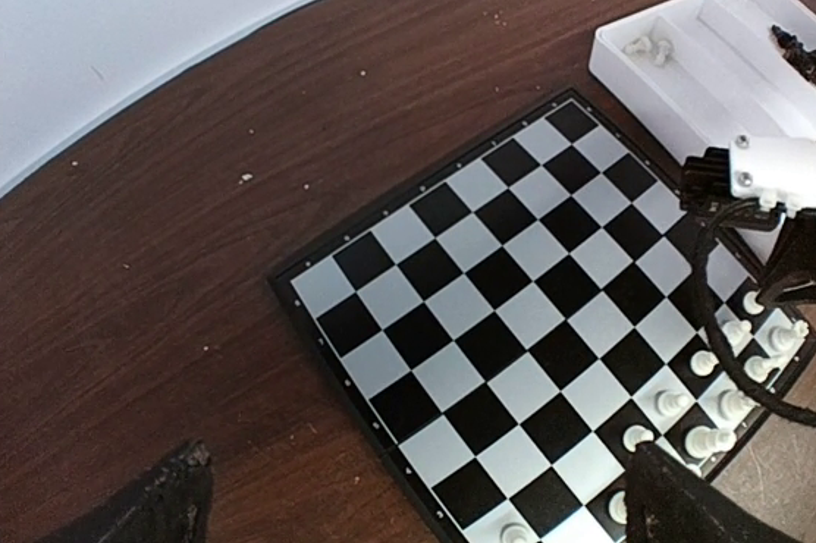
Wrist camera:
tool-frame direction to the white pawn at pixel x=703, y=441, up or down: Down
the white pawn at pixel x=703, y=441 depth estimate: 9.5 inches
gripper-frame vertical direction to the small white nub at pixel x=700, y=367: Down
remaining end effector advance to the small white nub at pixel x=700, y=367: 5.6 inches
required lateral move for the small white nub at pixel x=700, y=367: Right
